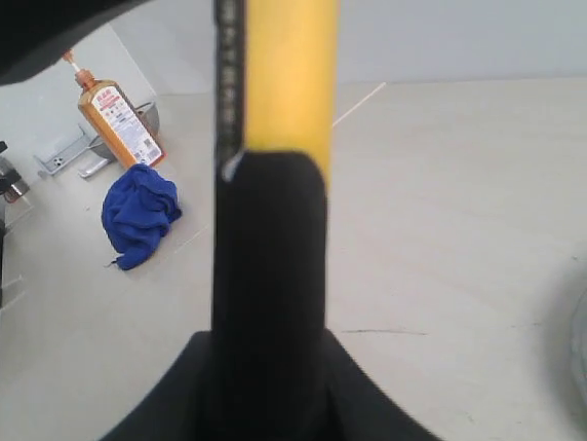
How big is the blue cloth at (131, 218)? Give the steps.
Physical size: about 13.2 cm
Edge pixels: (112, 245), (162, 178)
Apparent size = sqrt((162 - 112)^2 + (245 - 178)^2) = 84 px
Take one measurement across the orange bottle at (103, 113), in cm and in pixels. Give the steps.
Physical size: about 9.5 cm
Edge pixels: (90, 123), (126, 97)
Apparent size = sqrt((126 - 90)^2 + (123 - 97)^2) = 44 px
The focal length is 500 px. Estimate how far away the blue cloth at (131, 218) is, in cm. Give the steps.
Depth = focal length * physical size / apparent size = 500 * 13.2 / 84 = 78.6 cm
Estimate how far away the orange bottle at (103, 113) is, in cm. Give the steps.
Depth = focal length * physical size / apparent size = 500 * 9.5 / 44 = 108.0 cm
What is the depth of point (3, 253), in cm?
122.5
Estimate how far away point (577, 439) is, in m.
0.258
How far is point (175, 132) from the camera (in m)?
1.281
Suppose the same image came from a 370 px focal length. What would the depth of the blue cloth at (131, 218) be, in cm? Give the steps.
Depth = focal length * physical size / apparent size = 370 * 13.2 / 84 = 58.1 cm
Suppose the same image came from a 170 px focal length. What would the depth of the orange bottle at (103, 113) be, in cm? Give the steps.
Depth = focal length * physical size / apparent size = 170 * 9.5 / 44 = 36.7 cm
